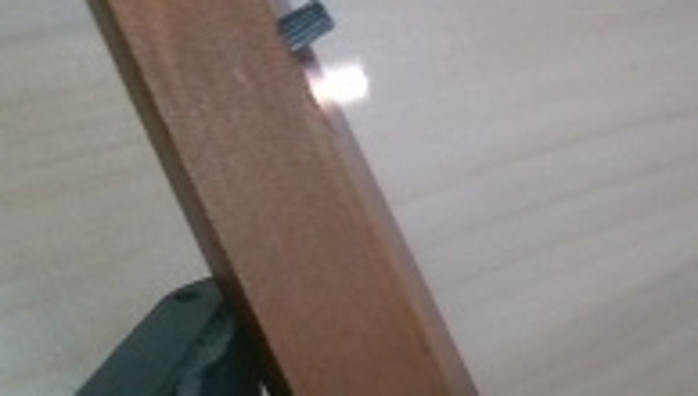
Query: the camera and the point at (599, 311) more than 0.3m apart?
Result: nope
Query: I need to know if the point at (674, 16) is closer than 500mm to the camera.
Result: yep
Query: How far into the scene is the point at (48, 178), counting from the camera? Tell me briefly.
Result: Relative to the camera, the point at (48, 178) sits at a depth of 15.2cm.
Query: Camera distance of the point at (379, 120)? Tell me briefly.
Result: The point at (379, 120) appears at a camera distance of 18.4cm.
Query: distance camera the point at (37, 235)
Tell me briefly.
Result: From where the picture was taken, the point at (37, 235) is about 14.5cm away.
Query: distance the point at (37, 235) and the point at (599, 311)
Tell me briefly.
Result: The point at (599, 311) lies at a distance from the point at (37, 235) of about 11.7cm.
